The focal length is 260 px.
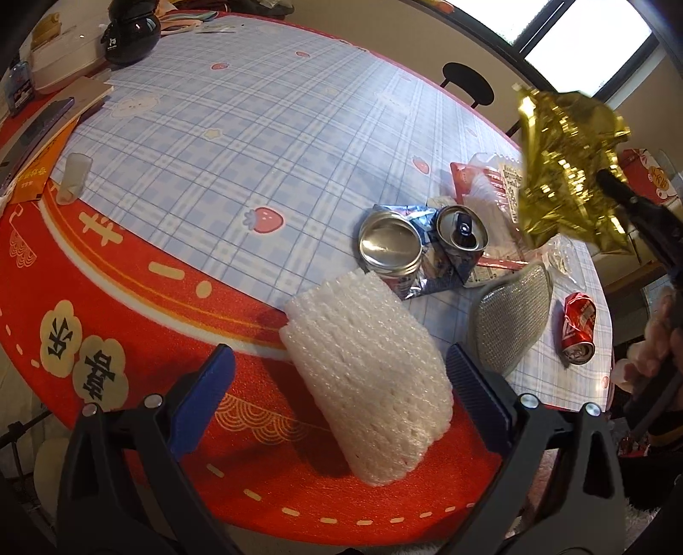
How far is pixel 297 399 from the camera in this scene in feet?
0.489

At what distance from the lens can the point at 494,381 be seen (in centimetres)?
7.6

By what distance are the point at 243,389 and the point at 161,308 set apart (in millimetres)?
74

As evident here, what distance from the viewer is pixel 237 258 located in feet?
0.561

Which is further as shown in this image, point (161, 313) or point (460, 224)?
point (460, 224)

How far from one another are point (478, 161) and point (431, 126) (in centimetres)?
14.4

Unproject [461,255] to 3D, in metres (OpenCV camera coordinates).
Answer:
(0.104, -0.016, 0.213)

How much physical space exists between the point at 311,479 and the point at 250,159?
252 mm

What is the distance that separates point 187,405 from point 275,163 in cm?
20.5

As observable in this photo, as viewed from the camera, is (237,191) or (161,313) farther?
(237,191)

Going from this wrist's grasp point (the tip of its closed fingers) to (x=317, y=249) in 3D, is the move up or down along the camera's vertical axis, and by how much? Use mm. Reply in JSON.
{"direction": "up", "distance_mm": 53}

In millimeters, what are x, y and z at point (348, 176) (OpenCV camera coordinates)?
(7, -93, 238)

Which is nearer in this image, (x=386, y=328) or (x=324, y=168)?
(x=386, y=328)

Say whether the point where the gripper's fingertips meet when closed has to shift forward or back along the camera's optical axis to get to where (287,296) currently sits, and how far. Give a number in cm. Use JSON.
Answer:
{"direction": "forward", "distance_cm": 4.3}

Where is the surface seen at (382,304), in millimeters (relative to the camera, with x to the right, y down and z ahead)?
(23, 17, 144)

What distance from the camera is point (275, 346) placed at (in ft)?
0.518

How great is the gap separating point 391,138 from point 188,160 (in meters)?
0.233

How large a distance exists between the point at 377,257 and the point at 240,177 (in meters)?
0.130

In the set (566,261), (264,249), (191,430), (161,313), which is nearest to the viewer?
(191,430)

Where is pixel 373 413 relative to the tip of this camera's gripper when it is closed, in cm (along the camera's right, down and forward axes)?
(1.6, 3.6, -1.1)

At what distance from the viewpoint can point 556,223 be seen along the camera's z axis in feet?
0.541

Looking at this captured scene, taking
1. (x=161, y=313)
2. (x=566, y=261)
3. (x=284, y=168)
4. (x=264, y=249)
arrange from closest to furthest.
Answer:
(x=161, y=313)
(x=264, y=249)
(x=284, y=168)
(x=566, y=261)

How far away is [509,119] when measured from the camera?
42.72 inches

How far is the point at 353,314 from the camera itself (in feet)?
0.448

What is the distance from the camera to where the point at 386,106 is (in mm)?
332

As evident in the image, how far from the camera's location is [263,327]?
160 millimetres

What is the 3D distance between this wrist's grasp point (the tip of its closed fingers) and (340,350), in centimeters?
0.4
